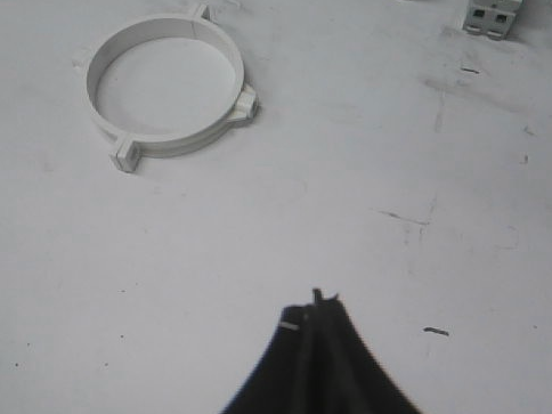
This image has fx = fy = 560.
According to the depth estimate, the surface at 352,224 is 386 millimetres from the camera.
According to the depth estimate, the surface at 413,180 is 400 millimetres from the camera.
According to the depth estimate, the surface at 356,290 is 365 millimetres from the camera.
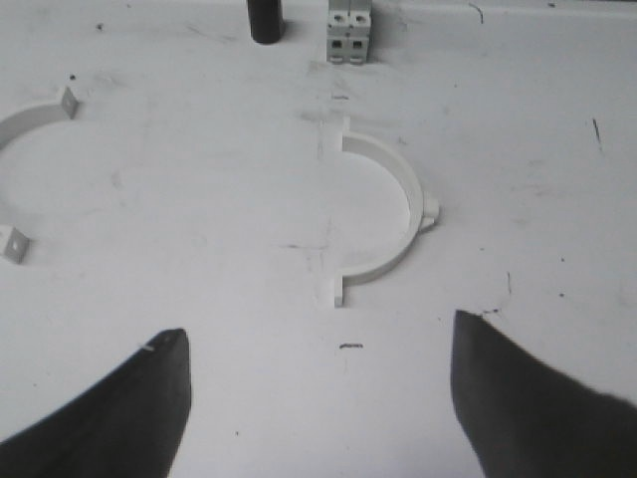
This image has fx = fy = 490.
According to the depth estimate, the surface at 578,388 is 83 millimetres from the camera.
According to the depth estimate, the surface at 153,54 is 443 millimetres from the camera.
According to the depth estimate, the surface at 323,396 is 309 millimetres from the camera.
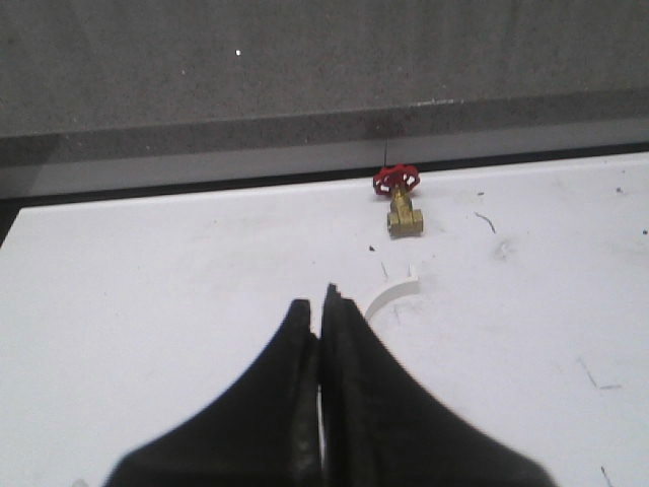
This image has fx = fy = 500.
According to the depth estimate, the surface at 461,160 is 590 millimetres from the camera.
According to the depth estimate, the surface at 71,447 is 373 millimetres from the camera.
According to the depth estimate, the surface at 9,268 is 506 millimetres from the camera.
